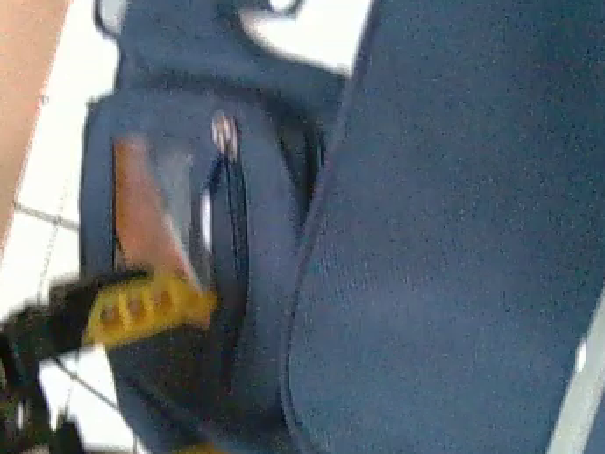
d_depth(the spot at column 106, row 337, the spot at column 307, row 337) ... 42 mm.
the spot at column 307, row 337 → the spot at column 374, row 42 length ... 95 mm.
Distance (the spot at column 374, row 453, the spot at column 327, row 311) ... 45 mm.
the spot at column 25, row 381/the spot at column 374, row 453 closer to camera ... The spot at column 374, row 453.
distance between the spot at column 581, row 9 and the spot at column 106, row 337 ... 193 mm.
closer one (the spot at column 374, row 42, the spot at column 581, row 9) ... The spot at column 581, row 9.
